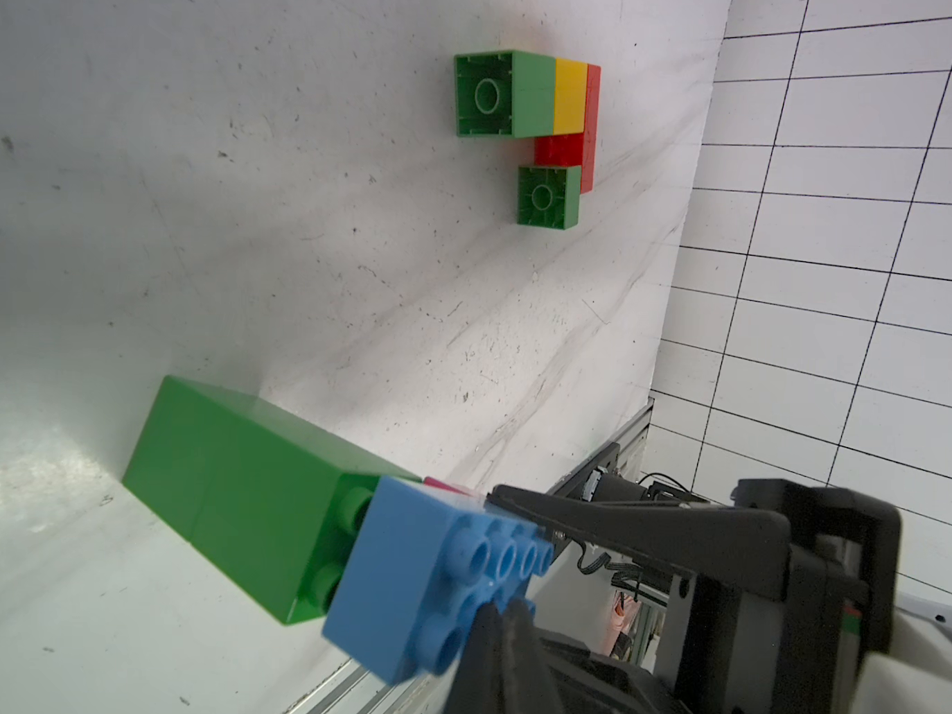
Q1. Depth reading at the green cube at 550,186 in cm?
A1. Roughly 26.8 centimetres.

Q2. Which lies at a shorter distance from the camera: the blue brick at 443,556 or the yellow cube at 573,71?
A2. The blue brick is the nearer one.

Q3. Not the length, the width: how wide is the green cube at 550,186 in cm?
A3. 3.6 centimetres wide.

